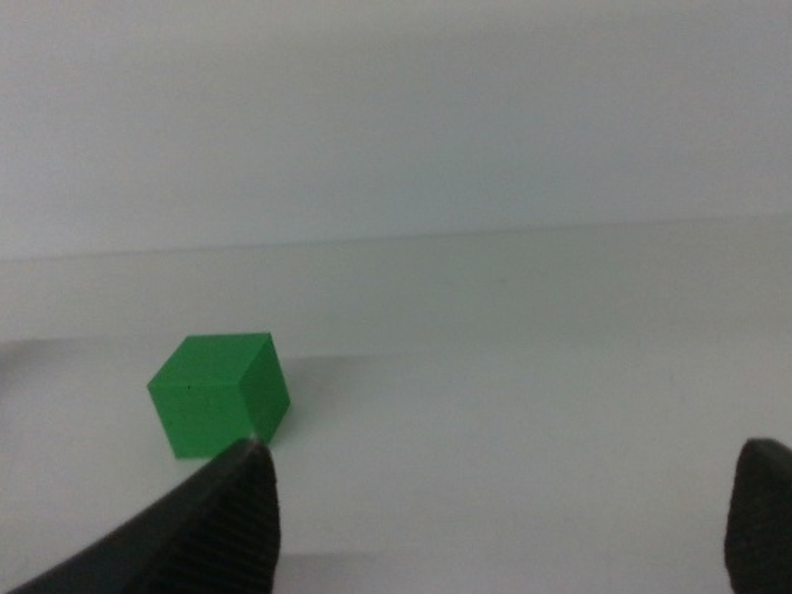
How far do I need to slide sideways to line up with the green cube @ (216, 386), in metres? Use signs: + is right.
-0.133

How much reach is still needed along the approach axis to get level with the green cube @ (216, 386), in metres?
0.240

